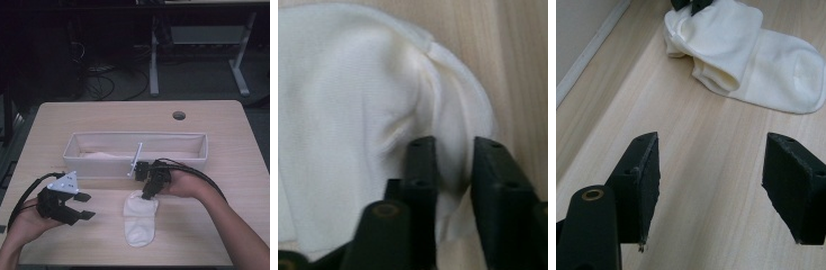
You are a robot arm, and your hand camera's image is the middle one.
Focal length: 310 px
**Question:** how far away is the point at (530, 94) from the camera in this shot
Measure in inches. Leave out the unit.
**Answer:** 4.8

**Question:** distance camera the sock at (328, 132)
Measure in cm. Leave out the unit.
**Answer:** 9.9

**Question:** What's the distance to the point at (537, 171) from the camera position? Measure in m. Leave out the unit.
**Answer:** 0.122

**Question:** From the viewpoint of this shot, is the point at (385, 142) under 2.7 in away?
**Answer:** no

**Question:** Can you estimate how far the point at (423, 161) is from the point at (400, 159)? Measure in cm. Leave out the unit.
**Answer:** 1.6

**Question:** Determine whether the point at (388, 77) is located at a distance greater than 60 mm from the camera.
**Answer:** yes

